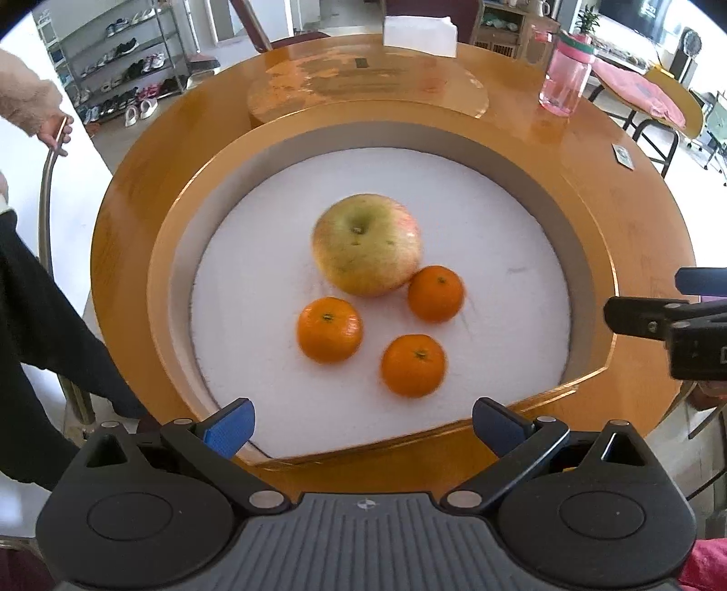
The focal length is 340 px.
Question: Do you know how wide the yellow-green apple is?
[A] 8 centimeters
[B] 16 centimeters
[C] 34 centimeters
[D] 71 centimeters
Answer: A

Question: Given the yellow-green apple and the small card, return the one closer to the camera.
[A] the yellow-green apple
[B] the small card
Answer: A

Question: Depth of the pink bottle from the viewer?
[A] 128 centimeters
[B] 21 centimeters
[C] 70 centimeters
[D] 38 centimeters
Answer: D

